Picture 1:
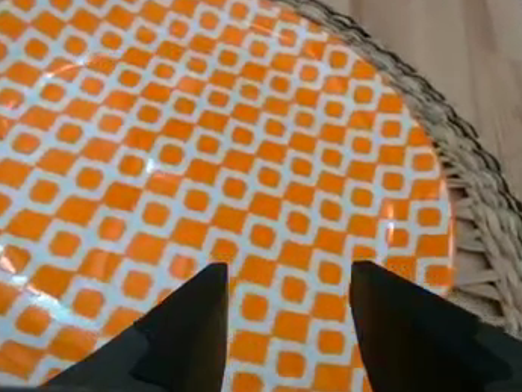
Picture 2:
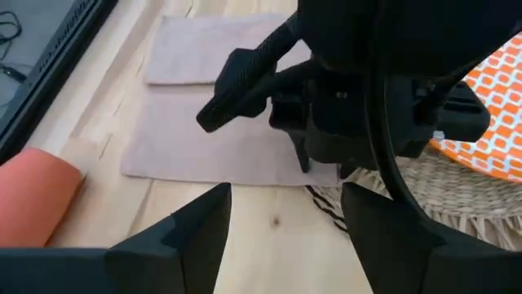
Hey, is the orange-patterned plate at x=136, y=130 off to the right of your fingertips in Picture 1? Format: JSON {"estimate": false}
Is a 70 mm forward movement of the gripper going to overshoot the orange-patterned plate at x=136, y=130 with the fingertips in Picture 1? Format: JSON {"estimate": false}
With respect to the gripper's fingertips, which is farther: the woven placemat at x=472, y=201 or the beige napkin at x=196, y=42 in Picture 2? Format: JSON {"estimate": "beige napkin"}
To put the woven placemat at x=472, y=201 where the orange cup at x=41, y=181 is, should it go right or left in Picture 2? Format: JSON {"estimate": "left"}
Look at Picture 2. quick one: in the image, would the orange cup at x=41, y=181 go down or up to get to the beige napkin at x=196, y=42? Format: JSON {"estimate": "up"}
